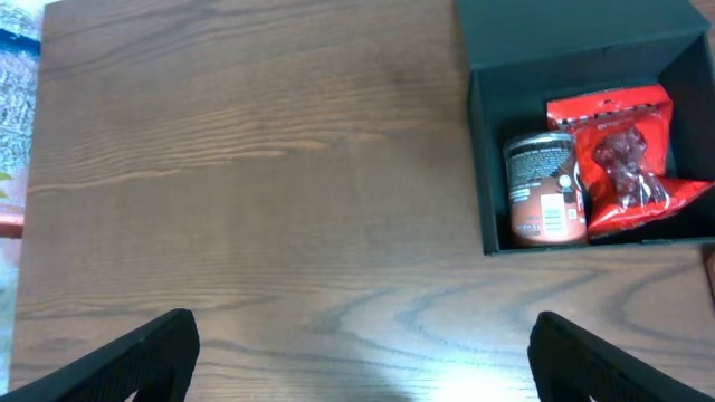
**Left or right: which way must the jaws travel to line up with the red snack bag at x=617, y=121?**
right

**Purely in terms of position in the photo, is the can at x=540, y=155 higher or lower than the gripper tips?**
Higher.

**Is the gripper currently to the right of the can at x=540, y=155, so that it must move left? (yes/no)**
No.

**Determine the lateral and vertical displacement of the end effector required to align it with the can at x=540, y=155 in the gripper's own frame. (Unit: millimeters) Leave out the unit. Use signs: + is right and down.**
[165, 36]

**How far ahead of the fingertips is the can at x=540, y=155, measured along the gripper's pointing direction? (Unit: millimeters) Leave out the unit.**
245

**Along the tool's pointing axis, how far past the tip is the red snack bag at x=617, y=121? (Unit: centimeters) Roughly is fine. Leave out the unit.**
28

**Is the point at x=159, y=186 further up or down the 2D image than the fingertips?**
Up.

